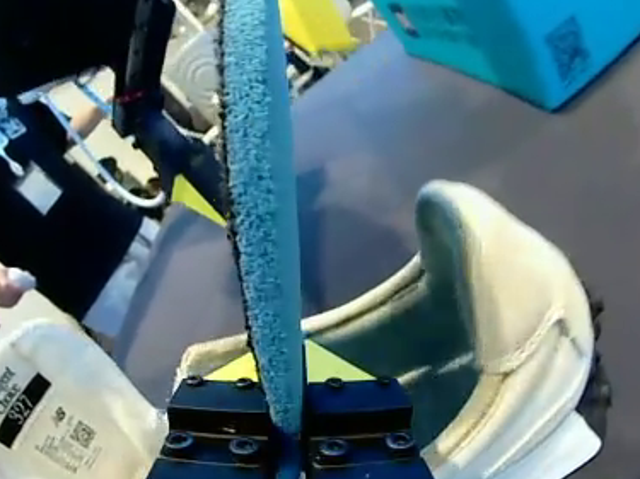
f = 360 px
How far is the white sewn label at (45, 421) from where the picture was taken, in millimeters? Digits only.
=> 97
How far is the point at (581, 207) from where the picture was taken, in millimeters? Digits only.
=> 174
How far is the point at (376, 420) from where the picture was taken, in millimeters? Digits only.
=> 75
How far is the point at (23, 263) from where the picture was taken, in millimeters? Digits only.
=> 623
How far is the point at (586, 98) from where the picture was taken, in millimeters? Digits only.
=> 213
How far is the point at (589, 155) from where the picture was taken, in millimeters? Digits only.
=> 188
